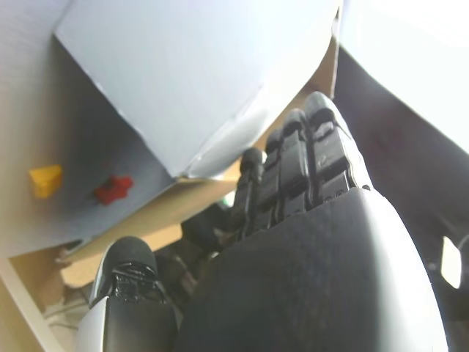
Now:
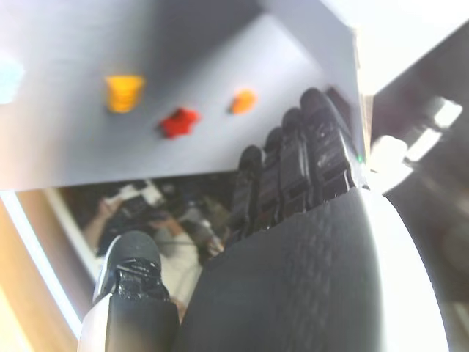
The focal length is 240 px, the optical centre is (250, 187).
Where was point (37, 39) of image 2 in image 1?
out of view
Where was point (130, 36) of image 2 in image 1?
[43, 141]
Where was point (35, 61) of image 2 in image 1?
out of view
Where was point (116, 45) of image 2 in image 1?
[31, 149]
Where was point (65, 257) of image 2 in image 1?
[9, 325]
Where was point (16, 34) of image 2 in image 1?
out of view
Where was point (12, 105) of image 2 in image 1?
out of view
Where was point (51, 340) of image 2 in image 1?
out of view
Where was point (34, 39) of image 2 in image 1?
out of view
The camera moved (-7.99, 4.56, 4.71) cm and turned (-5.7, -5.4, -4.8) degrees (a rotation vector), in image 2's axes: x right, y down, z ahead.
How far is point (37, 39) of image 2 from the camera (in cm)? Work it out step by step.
Same point in image 1: out of view, so can't triangulate
Depth ≈ 17.6 cm
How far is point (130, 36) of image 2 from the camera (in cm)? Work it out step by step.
Same point in image 1: (43, 141)
Lens distortion: small
Corrected for the turn = (43, 141) rotated by (5.7, 5.4, 4.8) degrees = (80, 104)
Parallax in y = 104 − 36 = 68 px
Pixels from centre = 104 − 187 = -83 px
Depth = (focal length × move down − pixels from centre × move ahead) ÷ parallax = (240 × 4.56 − (-83) × 4.71) ÷ 68 = (1094.4 − (-390.93)) ÷ 68 = 1485.33 ÷ 68 = 21.8 cm
